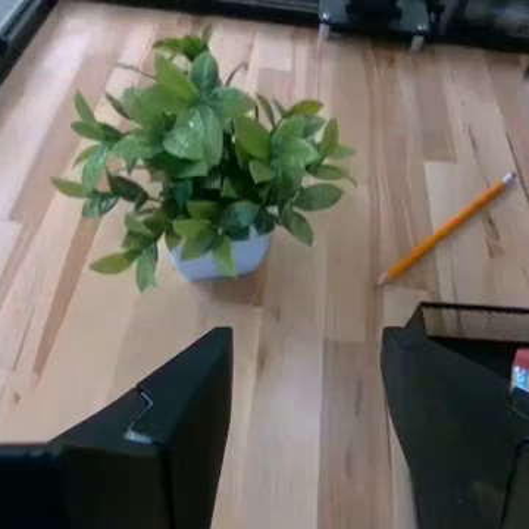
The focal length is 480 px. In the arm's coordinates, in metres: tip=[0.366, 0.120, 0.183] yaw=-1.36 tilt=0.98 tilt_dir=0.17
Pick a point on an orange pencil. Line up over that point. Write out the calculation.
Orange pencil: pixel (445, 228)
Spot straight below the gripper: (272, 507)
Offset right in the picture ~ 0.141 m
Offset up in the picture ~ 0.209 m
Picture right, in the arm's axes = (cos(yaw), sin(yaw)) = (cos(-1.36), sin(-1.36)) = (0.209, -0.978)
Picture up, in the arm's axes = (-sin(yaw), cos(yaw)) = (0.978, 0.209)
Move = offset right * picture right + offset up * picture up = 0.141 * (0.209, -0.978) + 0.209 * (0.978, 0.209) = (0.234, -0.094) m
New position = tip + move = (0.366, 0.120) + (0.234, -0.094) = (0.600, 0.026) m
Length of the move = sqrt(0.234**2 + (-0.094)**2) = 0.252 m
Lined up before the move (within 0.02 m)? 0.252 >= 0.02, so no
